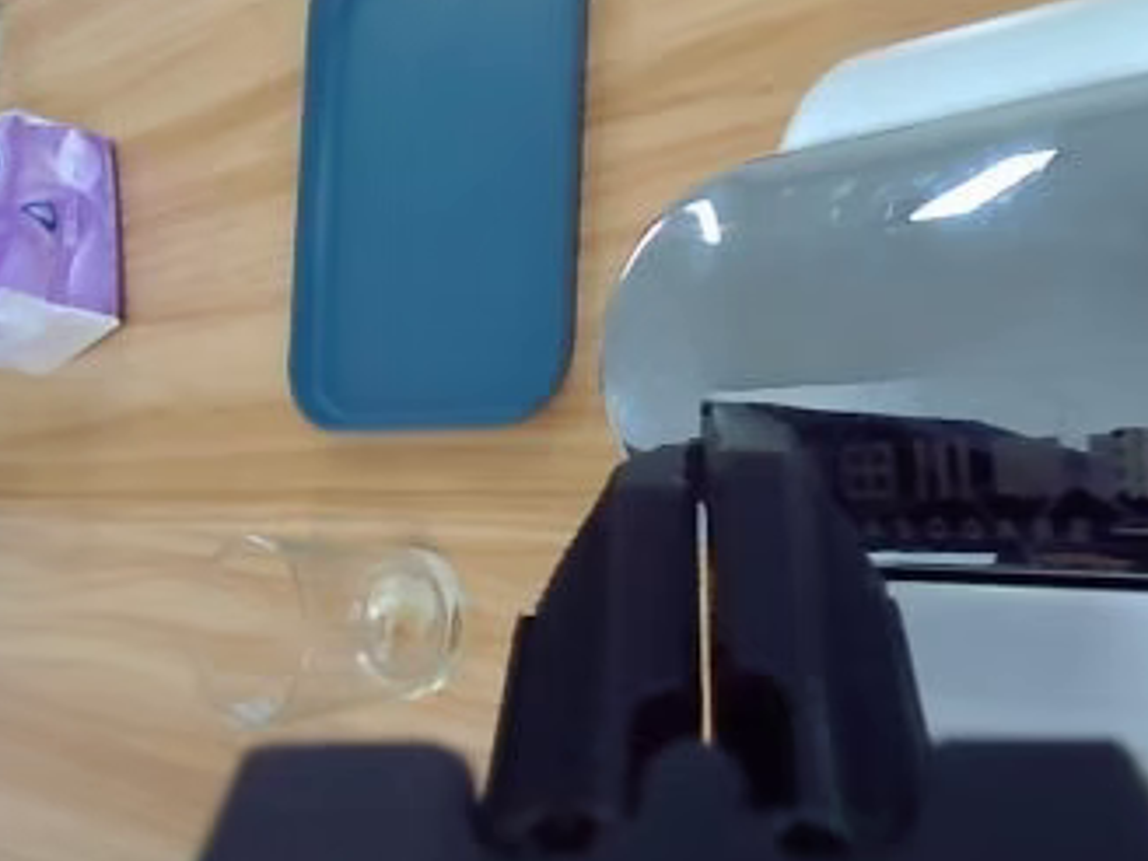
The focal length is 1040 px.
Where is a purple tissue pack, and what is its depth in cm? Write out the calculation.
Location: (19, 187)
Endpoints: (15, 113), (33, 371)
Apparent size = sqrt((33 - 15)^2 + (371 - 113)^2) = 259 px
Actual size: about 14.9 cm
Depth = focal length * actual size / apparent size = 1040 * 14.9 / 259 = 59.8 cm
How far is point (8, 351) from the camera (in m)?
0.616
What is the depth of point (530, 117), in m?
0.436
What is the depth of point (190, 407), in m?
0.560
